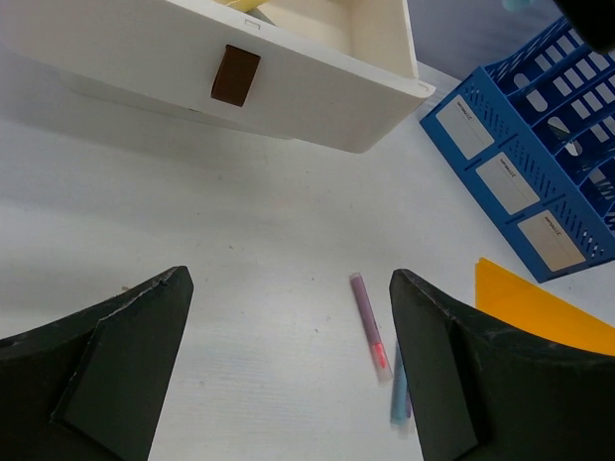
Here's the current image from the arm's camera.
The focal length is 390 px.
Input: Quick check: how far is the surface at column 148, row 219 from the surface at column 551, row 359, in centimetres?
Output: Roughly 36.3 cm.
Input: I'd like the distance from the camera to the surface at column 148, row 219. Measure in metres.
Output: Roughly 0.369 m.
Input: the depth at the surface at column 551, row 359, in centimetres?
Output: Roughly 6.1 cm.
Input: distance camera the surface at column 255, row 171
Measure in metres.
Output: Roughly 0.449 m.
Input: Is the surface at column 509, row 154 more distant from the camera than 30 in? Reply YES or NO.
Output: NO.
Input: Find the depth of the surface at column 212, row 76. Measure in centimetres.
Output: Roughly 23.6 cm.
